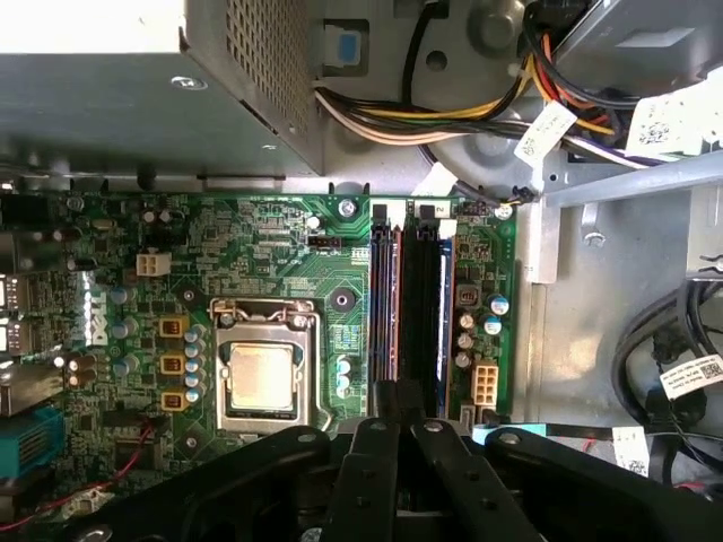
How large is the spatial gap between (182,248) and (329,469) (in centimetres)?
14.7

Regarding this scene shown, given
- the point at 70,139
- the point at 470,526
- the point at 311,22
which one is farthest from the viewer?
the point at 311,22

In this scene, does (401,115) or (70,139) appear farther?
(401,115)

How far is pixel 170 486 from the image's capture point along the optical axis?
8.9 centimetres

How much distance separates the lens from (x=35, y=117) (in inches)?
4.33

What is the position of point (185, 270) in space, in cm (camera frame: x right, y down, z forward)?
(-8.6, -0.3, 21.6)

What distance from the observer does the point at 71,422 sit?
227mm

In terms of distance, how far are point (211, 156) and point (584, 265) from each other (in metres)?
0.182

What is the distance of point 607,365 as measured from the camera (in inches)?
8.95

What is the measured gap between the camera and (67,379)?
224 mm

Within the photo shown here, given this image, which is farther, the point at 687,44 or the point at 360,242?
the point at 360,242

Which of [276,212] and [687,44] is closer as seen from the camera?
[687,44]

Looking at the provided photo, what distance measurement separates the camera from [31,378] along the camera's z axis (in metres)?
0.206

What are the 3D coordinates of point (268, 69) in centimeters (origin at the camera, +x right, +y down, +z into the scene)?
(-2.4, -5.3, 11.4)

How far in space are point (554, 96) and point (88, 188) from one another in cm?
22.0

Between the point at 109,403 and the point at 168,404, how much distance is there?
0.035 m

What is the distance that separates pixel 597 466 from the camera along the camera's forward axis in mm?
94

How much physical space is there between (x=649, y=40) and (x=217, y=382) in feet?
0.722

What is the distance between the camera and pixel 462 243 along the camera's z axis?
209 mm

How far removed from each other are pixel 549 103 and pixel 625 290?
0.356 feet

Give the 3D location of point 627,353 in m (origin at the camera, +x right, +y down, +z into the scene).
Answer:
(0.131, 0.039, 0.218)

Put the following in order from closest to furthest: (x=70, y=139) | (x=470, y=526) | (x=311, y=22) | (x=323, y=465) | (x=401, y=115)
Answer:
1. (x=470, y=526)
2. (x=323, y=465)
3. (x=70, y=139)
4. (x=311, y=22)
5. (x=401, y=115)

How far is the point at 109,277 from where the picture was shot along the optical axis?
219 millimetres
